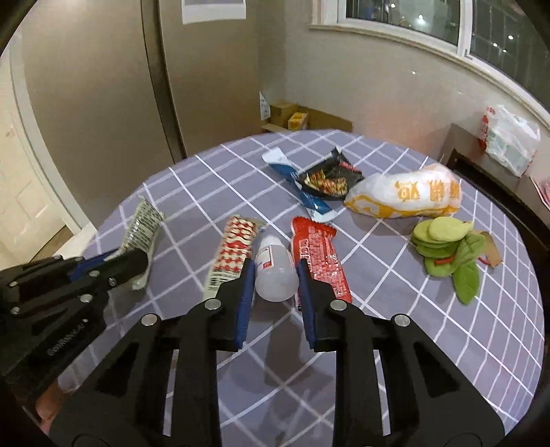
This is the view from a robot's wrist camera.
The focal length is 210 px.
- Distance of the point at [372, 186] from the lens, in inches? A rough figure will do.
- 7 in.
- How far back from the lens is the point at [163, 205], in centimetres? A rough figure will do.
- 19 cm.
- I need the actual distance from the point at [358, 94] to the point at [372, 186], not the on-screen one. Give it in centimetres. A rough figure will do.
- 101 cm.
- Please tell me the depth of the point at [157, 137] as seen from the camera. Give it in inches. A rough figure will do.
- 25 in.
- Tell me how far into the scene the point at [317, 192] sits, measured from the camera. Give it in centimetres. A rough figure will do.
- 18 cm.
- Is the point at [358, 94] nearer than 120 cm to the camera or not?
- Yes.
